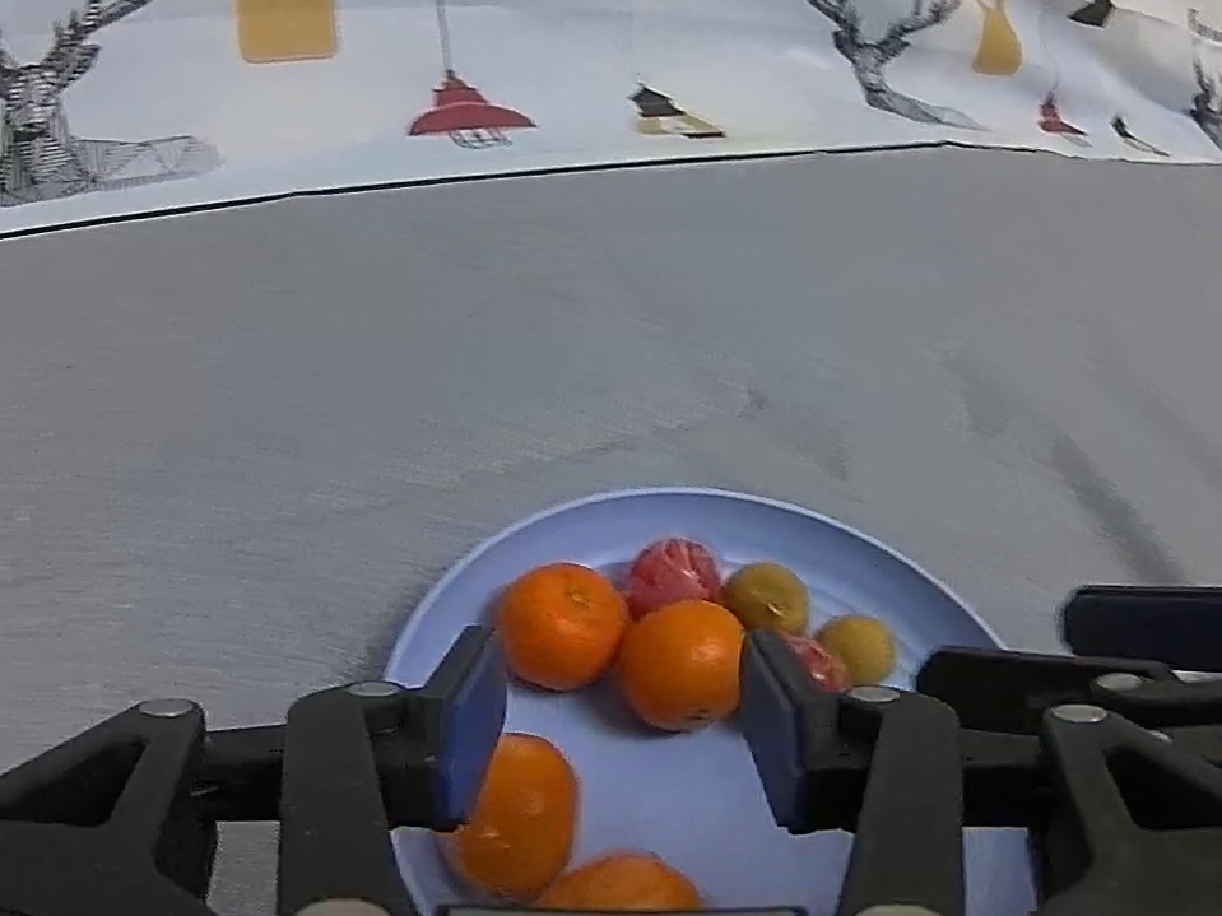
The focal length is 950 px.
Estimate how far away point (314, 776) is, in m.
0.082
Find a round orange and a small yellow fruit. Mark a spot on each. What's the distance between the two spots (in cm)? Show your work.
Round orange: pixel (560, 618), depth ≈ 26.0 cm
Small yellow fruit: pixel (765, 595), depth ≈ 29.0 cm
Offset in the image plane ≈ 6.1 cm
Depth offset = 29.0 - 26.0 = 3.0 cm
Distance = √(offset in the image plane² + depth offset²) = √(6.1² + 3.0²) = 6.8 cm
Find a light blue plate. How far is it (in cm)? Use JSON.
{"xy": [687, 803], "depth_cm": 25.1}
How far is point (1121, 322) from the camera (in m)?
0.544
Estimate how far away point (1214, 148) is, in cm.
97.6
